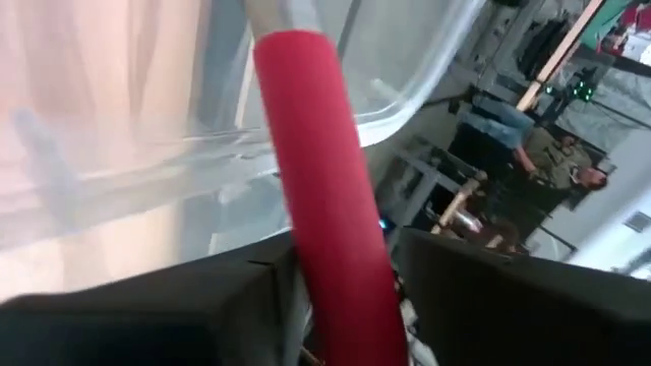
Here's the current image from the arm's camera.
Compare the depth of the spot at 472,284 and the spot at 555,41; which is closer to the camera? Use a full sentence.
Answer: In this photo, of the spot at 472,284 and the spot at 555,41, the one closer to the camera is the spot at 472,284.
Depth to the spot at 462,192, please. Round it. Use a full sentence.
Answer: The camera sees the spot at 462,192 at a depth of 3.14 m.
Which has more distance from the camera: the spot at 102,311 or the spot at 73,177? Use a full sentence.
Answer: In this photo, of the spot at 73,177 and the spot at 102,311, the more distant one is the spot at 73,177.
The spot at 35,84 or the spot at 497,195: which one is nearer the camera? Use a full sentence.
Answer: From the camera's viewpoint, the closer of the spot at 35,84 and the spot at 497,195 is the spot at 35,84.
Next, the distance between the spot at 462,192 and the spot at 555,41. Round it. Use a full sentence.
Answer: In the real scene, the spot at 462,192 and the spot at 555,41 are separated by 1.41 m, point to point.
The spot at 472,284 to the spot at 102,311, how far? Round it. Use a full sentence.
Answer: The spot at 472,284 and the spot at 102,311 are 0.07 m apart.
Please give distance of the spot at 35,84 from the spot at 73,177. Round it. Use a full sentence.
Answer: The Euclidean distance from the spot at 35,84 to the spot at 73,177 measures 0.06 m.
